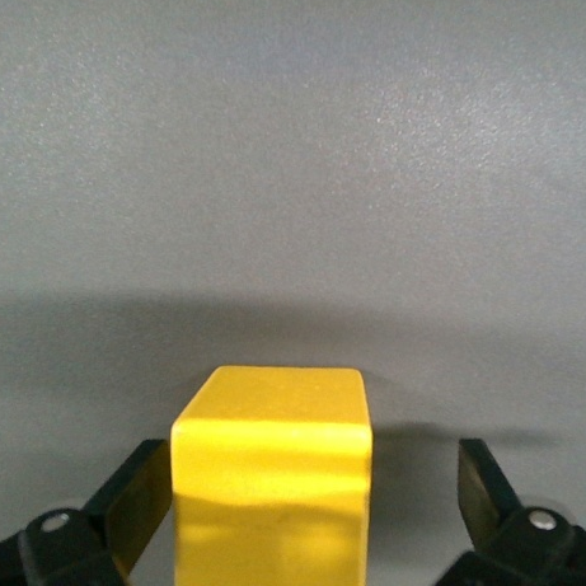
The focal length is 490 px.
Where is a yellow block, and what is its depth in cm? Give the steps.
Position in the image: (272, 442)
Opposite edges: (173, 476), (369, 476)
Size in the image = 369 - 173 = 196 px
Physical size: about 4.7 cm
Distance from the camera = focal length * physical size / size in the image = 490 * 4.7 / 196 = 11.8 cm
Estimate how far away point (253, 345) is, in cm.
17.2
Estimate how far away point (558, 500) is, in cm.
18.0
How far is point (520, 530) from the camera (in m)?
0.101
